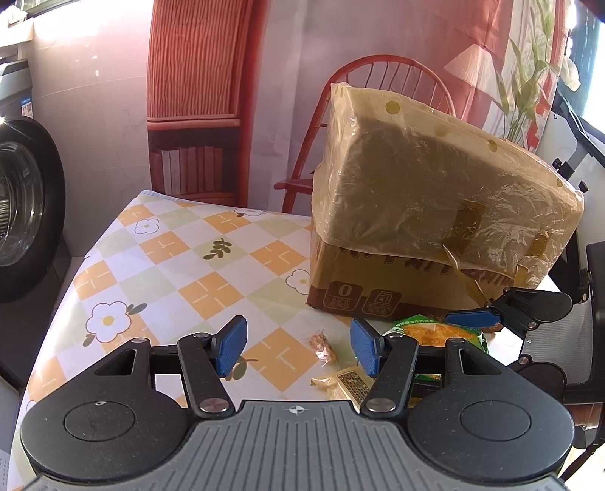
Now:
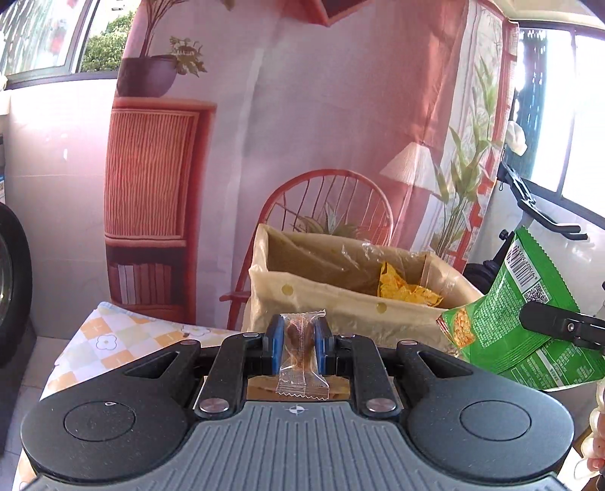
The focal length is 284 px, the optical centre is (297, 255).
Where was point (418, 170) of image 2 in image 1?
[480, 73]
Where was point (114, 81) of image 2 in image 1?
out of view
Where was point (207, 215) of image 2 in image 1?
[264, 92]
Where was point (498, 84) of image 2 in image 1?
[555, 11]
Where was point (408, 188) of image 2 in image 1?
[470, 89]
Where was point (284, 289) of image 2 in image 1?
[389, 107]
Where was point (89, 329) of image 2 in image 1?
[127, 216]
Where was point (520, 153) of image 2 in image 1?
[573, 89]
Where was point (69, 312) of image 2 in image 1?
[105, 224]
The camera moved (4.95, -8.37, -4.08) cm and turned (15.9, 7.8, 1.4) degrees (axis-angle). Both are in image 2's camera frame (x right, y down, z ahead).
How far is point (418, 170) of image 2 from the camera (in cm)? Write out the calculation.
In image 1: (480, 73)
Lens distortion: too large to triangulate
Depth: about 72.1 cm
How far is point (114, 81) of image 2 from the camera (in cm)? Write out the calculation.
In image 1: out of view, so can't triangulate
Depth: about 58.1 cm
